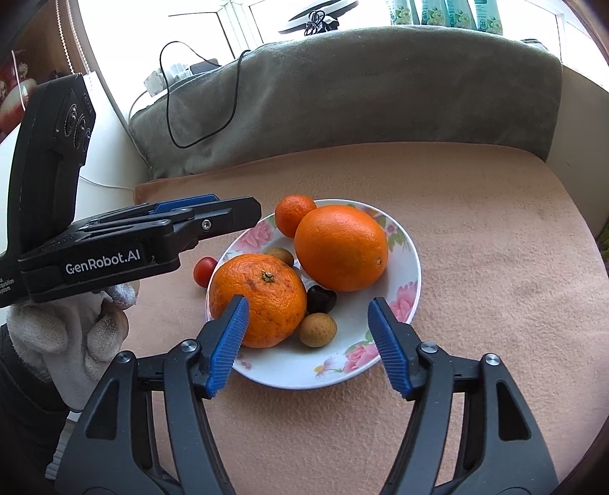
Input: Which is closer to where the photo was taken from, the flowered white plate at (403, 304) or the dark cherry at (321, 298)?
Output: The flowered white plate.
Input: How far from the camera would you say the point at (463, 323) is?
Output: 14 centimetres.
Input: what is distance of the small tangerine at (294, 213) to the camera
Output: 21 centimetres.
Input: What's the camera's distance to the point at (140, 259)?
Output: 8 centimetres.
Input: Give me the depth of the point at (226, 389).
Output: 16 centimetres.
